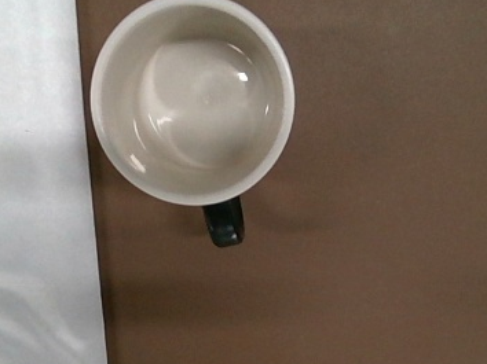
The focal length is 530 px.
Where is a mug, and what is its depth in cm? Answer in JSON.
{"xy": [191, 88], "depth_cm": 32.2}
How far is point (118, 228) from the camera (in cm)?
35.7
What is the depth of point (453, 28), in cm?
30.5
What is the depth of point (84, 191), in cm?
35.0
